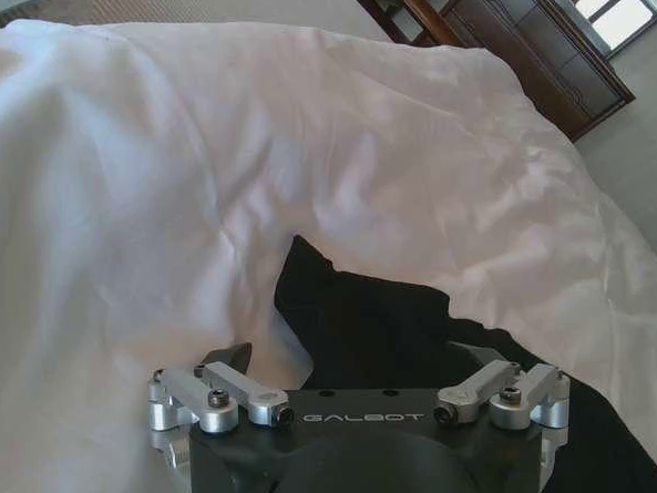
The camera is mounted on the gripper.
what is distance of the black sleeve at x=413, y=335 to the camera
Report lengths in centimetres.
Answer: 26.3
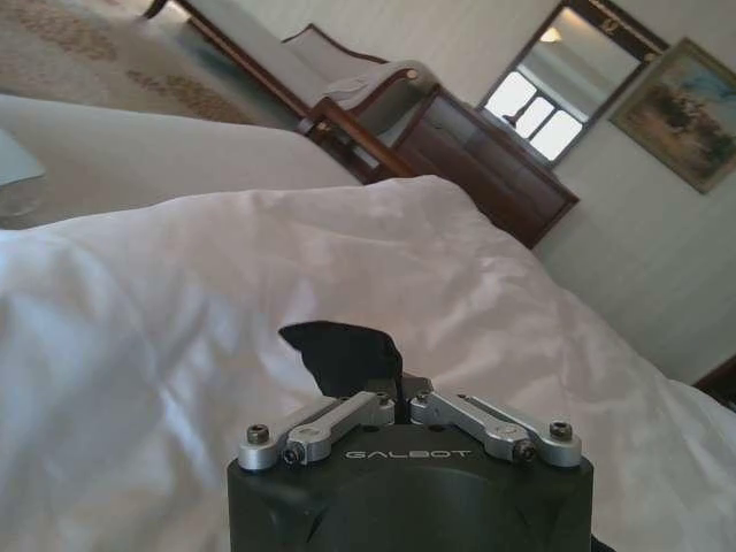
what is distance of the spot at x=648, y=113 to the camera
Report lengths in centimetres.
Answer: 294.7
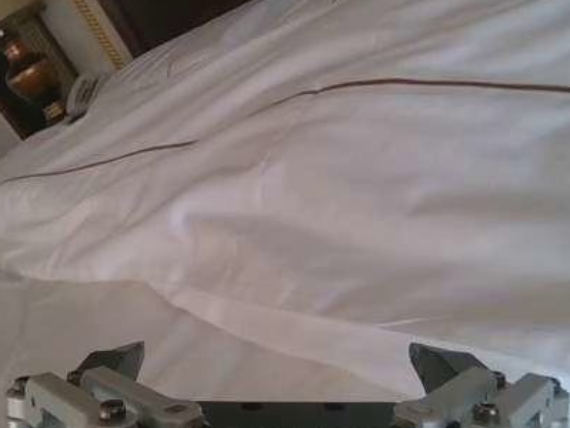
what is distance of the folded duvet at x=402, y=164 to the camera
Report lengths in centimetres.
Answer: 33.7
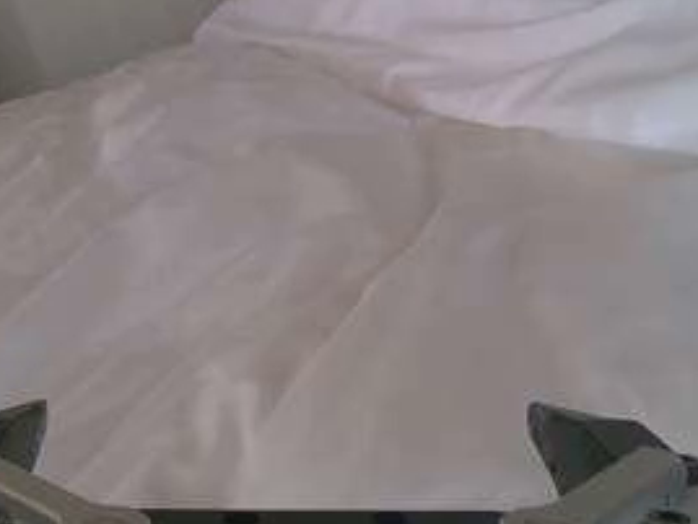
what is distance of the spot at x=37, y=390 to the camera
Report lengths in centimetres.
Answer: 52.4
